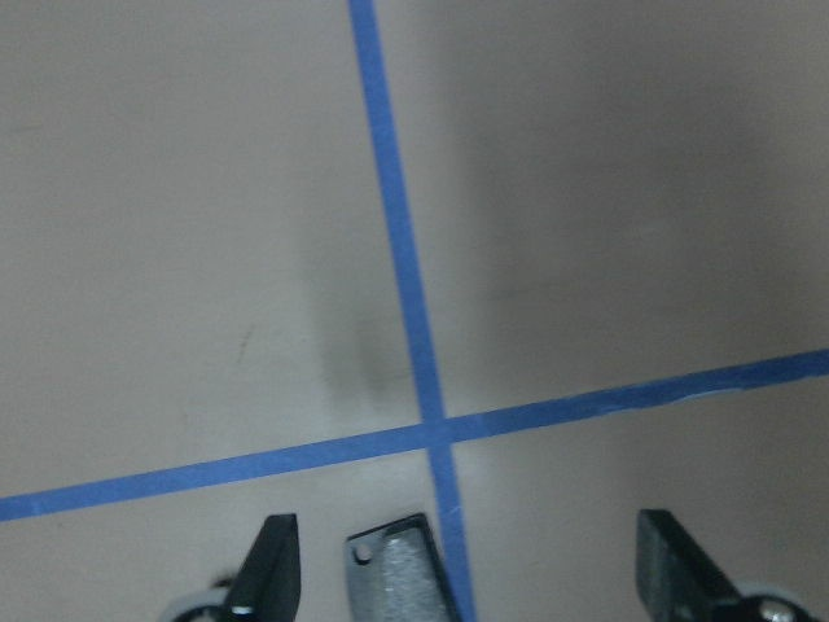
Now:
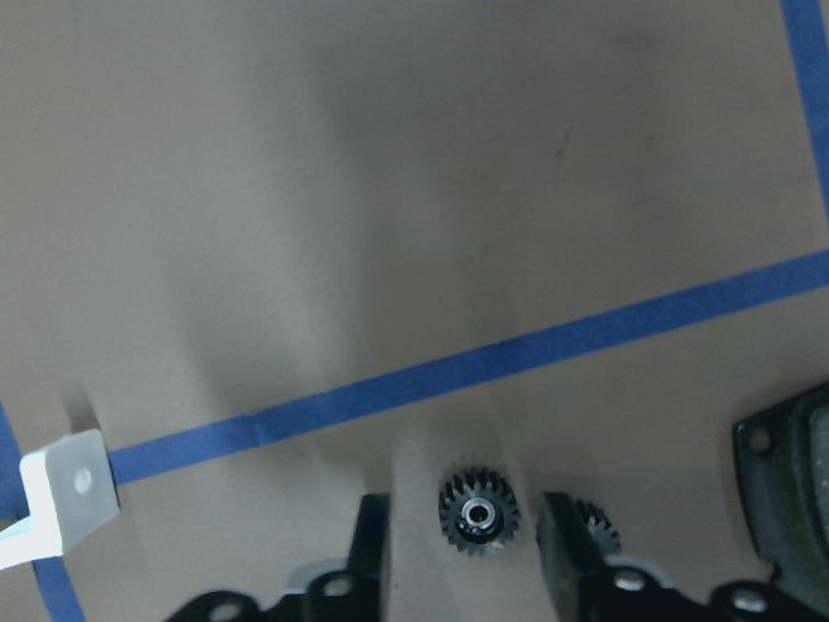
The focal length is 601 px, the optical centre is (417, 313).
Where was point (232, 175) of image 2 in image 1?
[37, 335]
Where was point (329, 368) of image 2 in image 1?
[84, 466]
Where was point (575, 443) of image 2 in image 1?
[242, 538]
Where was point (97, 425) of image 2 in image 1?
out of view
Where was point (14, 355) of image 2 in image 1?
out of view
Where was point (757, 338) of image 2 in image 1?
[368, 480]
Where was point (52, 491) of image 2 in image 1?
out of view
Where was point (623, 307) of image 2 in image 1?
[279, 448]
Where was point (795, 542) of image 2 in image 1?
out of view
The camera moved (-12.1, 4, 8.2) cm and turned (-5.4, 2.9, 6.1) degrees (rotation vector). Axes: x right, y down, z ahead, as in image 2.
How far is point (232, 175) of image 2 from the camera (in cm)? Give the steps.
Same point in image 1: (37, 335)
Lens distortion: small
Corrected for the turn = (37, 335) rotated by (5.4, -2.9, -6.1) degrees = (-4, 321)
Parallax in x = -4 - 232 = -236 px
Pixels from centre = -4 - 417 = -421 px
Depth = (focal length * move right - pixels from centre * move ahead) / parallax = (601 * (-12.1) - (-421) * 8.2) / (-236) = (-7272.1 - (-3452.2)) / (-236) = -3819.9 / (-236) = 16.2 cm
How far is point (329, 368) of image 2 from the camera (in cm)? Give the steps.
Same point in image 1: (84, 466)
Lens distortion: small
Corrected for the turn = (84, 466) rotated by (5.4, -2.9, -6.1) degrees = (67, 447)
Parallax in x = 67 - 329 = -262 px
Pixels from centre = 67 - 417 = -350 px
Depth = (focal length * move right - pixels from centre * move ahead) / parallax = (601 * (-12.1) - (-350) * 8.2) / (-262) = (-7272.1 - (-2870)) / (-262) = -4402.1 / (-262) = 16.8 cm
